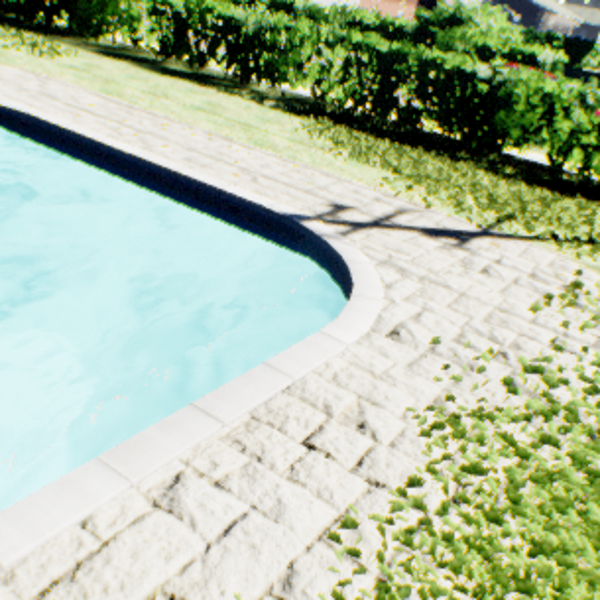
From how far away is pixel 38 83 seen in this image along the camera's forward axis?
13231 millimetres

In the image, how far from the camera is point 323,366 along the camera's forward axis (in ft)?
16.8

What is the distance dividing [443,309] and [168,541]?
13.9ft

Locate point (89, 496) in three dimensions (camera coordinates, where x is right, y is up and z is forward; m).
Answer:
(-1.16, -1.10, 3.33)

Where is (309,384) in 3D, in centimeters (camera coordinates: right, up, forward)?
(7, -68, 485)

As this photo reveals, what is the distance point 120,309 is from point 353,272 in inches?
212

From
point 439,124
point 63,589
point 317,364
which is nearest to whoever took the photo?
point 63,589

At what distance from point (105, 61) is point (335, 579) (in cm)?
1689

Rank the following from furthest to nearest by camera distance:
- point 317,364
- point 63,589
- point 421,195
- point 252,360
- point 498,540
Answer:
point 421,195, point 252,360, point 317,364, point 498,540, point 63,589

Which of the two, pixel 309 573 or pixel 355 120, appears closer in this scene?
pixel 309 573

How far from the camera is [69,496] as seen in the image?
330cm

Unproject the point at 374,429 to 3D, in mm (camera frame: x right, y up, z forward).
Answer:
(534, -955, 4468)

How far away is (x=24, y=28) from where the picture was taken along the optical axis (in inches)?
800

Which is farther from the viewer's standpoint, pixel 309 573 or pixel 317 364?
pixel 317 364

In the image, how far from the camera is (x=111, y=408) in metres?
8.80

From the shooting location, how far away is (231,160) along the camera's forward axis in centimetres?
1051

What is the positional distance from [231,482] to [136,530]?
0.67 meters

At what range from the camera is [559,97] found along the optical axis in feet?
43.6

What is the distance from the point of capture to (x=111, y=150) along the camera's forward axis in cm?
990

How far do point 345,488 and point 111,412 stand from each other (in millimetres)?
5716

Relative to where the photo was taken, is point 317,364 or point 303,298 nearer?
point 317,364

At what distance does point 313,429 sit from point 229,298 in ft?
17.3

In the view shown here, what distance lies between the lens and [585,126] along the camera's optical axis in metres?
14.2
